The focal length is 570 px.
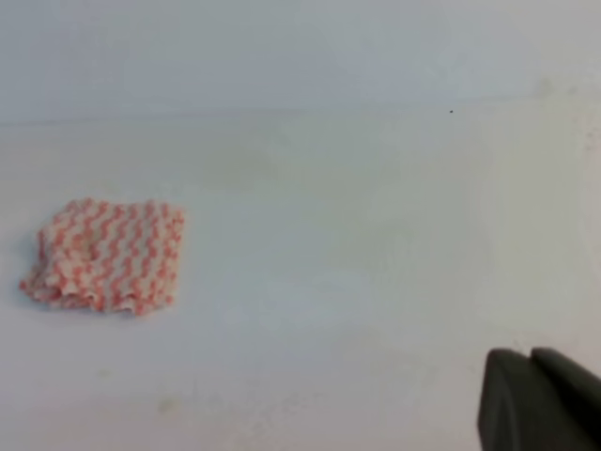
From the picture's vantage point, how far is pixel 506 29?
523mm

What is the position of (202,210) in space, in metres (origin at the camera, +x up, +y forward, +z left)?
(0.023, 0.419, 0.065)

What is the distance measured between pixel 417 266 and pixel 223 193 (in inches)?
6.15

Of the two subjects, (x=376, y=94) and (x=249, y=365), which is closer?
(x=249, y=365)

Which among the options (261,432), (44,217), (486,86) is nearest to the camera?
(261,432)

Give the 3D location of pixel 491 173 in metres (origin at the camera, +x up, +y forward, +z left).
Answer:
(0.057, 0.480, -0.168)

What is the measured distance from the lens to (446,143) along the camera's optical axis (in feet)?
1.69

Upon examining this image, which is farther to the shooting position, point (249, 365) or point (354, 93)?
point (354, 93)

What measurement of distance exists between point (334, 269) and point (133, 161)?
0.20 m

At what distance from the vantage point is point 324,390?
30.5 cm

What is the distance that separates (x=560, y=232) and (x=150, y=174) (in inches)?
12.24

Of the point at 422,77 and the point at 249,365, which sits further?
the point at 422,77

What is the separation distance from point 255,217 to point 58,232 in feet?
0.44

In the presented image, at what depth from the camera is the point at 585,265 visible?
1.284 feet

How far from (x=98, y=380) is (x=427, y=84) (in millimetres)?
406

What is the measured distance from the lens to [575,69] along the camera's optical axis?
558mm

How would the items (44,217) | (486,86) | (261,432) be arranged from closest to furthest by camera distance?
(261,432) → (44,217) → (486,86)

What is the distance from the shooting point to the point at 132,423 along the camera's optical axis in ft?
0.93

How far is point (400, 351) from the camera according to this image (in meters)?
0.33

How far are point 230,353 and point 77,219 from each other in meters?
0.15

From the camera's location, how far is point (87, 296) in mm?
336

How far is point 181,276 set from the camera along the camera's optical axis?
36.2 cm

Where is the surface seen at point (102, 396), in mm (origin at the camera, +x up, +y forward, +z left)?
(-79, 294, 96)
